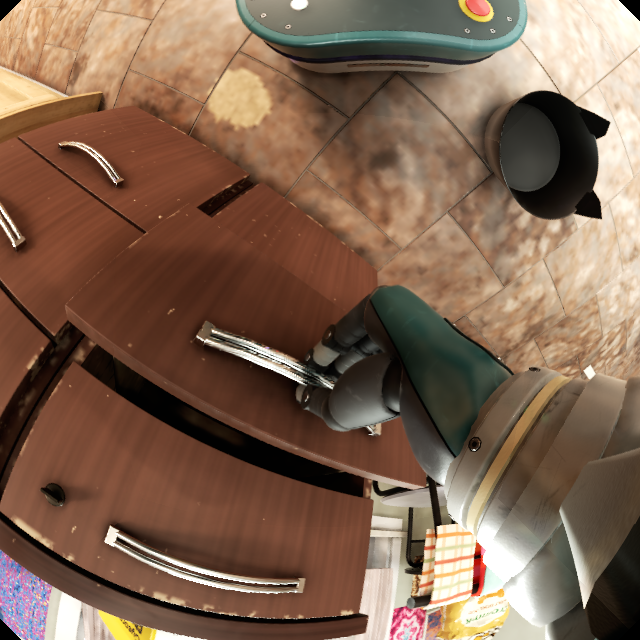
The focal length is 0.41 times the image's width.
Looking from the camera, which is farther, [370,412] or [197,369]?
[197,369]

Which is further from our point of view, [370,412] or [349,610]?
[349,610]

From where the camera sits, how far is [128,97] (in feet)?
1.278

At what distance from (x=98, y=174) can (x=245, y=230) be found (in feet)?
0.855

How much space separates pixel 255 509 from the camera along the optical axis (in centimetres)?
18.6

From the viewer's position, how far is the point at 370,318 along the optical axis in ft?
0.416

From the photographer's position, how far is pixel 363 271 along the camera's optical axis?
58.0 cm

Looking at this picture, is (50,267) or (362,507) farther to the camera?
(362,507)

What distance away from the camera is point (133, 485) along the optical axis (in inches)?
5.38

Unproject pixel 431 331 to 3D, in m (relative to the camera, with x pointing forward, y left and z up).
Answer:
(0.093, -0.042, -0.004)

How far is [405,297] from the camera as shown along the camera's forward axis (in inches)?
4.74

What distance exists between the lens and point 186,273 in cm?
18.8

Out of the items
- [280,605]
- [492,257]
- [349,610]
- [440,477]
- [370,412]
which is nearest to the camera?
[440,477]

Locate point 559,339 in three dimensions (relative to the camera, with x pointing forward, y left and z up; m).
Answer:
(0.713, -0.916, -0.075)

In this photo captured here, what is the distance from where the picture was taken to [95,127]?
10.74 inches

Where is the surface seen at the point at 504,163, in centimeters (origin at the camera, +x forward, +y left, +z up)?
(41.9, -41.7, 35.3)

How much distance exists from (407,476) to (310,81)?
26.54 inches

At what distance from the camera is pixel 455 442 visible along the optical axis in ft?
0.202

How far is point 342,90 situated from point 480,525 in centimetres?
62.7

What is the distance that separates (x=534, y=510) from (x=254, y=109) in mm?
672

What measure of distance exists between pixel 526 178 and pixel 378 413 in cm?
67.6

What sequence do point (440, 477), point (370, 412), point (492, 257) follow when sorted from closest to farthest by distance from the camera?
1. point (440, 477)
2. point (370, 412)
3. point (492, 257)

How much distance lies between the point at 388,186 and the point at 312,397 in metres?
0.532
